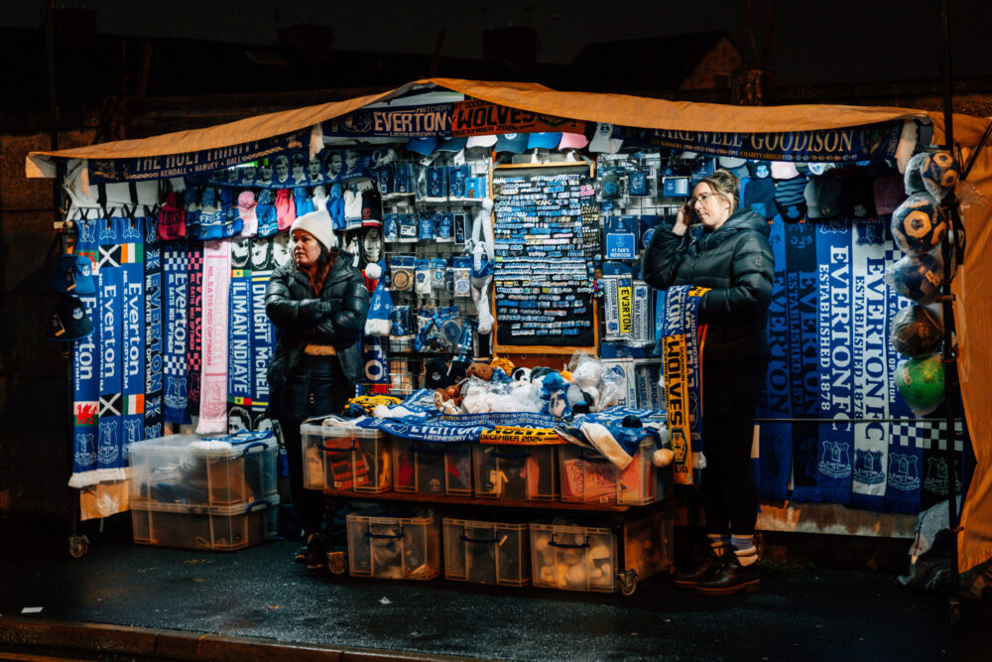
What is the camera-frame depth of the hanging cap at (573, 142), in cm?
846.1
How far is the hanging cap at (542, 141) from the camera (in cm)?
854.7
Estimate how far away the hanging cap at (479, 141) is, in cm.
872.7
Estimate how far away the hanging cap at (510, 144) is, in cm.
866.4
